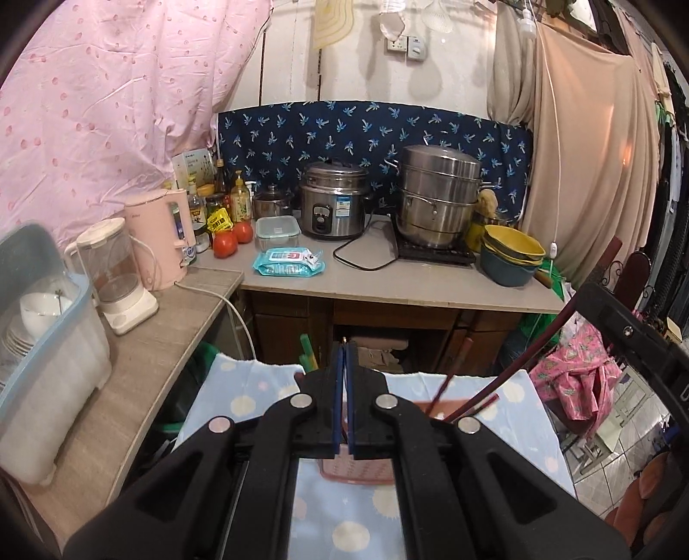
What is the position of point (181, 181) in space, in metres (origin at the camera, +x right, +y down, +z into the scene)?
(-0.647, -0.388, 0.853)

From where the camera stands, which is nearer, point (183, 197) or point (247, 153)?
point (183, 197)

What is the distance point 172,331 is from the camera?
0.470 metres

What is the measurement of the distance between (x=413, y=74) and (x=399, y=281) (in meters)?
0.961

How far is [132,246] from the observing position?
0.498m

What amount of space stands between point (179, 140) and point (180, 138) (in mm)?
10

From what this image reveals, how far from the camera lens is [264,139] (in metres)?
1.032

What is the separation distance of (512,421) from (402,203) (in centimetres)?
71.9

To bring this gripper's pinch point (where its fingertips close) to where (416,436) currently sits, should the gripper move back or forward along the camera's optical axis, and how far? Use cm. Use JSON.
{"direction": "back", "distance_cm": 6.9}

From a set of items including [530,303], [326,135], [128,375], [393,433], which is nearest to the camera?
[393,433]

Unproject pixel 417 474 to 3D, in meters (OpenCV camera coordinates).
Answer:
(0.017, 0.046, 0.048)

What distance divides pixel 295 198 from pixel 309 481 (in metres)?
1.066

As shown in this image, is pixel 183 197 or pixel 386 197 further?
pixel 386 197

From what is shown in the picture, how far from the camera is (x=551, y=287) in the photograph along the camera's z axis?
30.44 inches

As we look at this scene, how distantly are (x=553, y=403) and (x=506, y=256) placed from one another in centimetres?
62.1

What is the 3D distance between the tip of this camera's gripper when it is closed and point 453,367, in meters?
0.206

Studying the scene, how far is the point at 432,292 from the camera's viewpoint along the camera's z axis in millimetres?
710

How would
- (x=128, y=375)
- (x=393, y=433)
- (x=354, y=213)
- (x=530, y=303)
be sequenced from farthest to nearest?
(x=354, y=213)
(x=530, y=303)
(x=128, y=375)
(x=393, y=433)

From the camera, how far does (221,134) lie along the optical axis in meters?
1.015

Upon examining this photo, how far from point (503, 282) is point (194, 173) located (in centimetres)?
124.9

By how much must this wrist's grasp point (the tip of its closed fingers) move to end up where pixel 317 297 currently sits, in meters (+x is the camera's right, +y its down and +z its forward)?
(-0.088, 0.023, 0.713)

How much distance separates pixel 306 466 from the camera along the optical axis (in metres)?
0.319

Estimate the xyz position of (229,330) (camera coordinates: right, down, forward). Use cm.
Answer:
(-35.6, 15.6, 75.5)

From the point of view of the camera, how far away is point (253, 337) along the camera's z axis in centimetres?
94.5

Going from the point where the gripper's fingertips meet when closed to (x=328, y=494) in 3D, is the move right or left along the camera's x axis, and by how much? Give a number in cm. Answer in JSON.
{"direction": "left", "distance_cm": 2.2}

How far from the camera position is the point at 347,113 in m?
0.939

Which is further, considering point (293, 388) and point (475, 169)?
point (475, 169)
